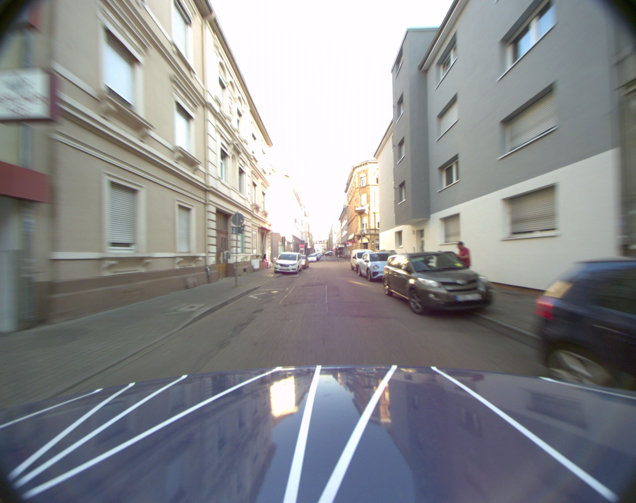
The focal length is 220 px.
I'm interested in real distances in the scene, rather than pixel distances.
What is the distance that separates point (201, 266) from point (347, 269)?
14.2 meters

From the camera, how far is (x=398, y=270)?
6884 mm

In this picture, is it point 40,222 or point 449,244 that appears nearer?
point 40,222

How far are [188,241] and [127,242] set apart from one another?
3027 mm

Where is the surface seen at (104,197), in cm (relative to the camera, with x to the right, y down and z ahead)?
(-573, -151, 595)

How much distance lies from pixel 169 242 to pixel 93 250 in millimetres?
2828

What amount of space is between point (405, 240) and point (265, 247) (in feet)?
44.5

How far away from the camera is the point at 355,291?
9.47 meters

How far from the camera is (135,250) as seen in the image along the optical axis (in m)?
6.97

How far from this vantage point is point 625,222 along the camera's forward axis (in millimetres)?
4406

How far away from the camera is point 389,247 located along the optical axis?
20.4m

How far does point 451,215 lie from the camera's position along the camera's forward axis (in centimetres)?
1046

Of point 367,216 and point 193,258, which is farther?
point 367,216

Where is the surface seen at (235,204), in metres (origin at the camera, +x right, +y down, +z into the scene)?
(-5.19, -3.08, 13.93)

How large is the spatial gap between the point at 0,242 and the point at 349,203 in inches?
2071

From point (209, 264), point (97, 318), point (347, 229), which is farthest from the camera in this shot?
point (347, 229)

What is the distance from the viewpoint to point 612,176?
4.62m

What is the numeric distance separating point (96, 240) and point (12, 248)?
1.48 metres

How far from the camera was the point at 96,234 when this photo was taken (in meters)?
5.68

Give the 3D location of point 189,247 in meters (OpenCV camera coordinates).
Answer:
(-5.71, -0.28, 9.82)

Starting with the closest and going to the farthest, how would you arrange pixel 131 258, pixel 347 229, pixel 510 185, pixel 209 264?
pixel 131 258, pixel 510 185, pixel 209 264, pixel 347 229

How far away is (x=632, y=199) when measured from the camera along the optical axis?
173 inches

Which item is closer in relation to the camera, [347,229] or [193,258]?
[193,258]
